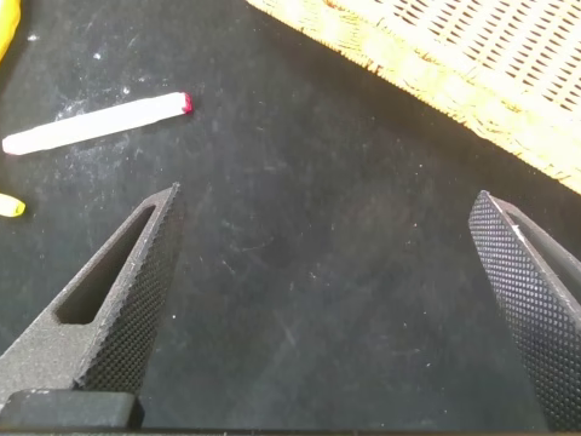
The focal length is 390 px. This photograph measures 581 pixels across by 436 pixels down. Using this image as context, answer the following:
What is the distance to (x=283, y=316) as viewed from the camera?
271 millimetres

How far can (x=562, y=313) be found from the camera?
0.266 ft

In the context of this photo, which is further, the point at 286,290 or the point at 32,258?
the point at 32,258

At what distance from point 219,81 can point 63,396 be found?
0.264 m

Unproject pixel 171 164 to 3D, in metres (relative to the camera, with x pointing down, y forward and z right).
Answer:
(-0.040, 0.296, -0.089)

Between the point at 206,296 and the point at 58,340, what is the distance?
0.684 feet

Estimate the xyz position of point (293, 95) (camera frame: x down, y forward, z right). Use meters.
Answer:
(-0.088, 0.283, 0.002)

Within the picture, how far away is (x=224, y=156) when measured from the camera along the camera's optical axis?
28.9cm

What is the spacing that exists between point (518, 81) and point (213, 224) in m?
0.227

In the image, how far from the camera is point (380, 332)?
25.9cm

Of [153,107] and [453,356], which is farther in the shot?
[153,107]

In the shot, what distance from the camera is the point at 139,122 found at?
0.299m

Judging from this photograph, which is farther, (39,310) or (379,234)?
(39,310)

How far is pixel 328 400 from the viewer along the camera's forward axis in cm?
26.1

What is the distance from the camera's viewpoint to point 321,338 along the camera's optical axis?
0.265 m

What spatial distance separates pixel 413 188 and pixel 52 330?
0.753 ft

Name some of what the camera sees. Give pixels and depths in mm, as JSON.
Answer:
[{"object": "woven basket", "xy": [495, 84], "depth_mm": 197}, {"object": "black table", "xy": [314, 182], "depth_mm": 275}, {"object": "white marker", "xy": [96, 124], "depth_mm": 304}]

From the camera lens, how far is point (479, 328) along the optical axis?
0.248 metres
